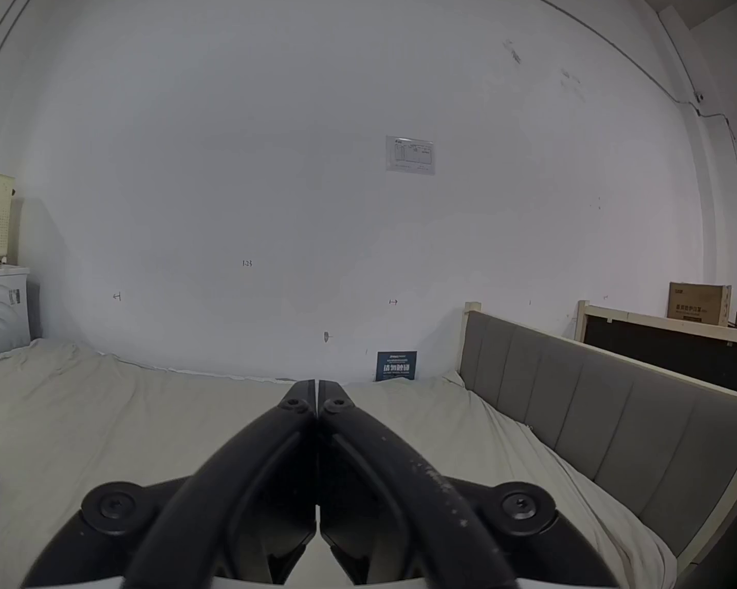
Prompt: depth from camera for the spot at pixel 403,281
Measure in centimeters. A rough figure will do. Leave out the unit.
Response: 123

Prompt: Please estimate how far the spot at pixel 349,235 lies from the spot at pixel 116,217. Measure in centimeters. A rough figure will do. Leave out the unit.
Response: 108

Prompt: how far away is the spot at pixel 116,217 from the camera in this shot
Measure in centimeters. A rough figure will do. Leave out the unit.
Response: 94

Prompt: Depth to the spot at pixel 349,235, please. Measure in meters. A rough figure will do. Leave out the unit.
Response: 1.17

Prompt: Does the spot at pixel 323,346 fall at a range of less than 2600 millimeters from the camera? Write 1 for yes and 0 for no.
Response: 1

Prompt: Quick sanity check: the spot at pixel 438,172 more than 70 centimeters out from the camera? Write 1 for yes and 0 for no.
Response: 1

